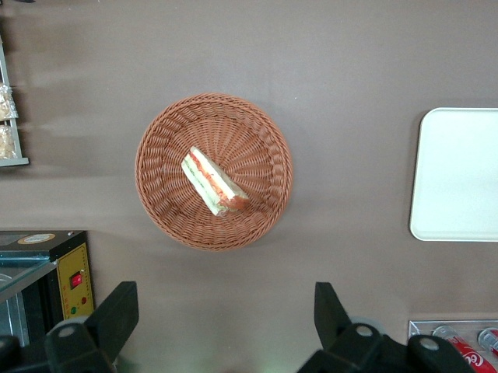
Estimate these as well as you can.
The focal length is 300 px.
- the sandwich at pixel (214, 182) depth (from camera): 51.4 cm
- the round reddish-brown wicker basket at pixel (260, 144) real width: 29.1 cm
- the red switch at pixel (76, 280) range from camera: 59.5 cm
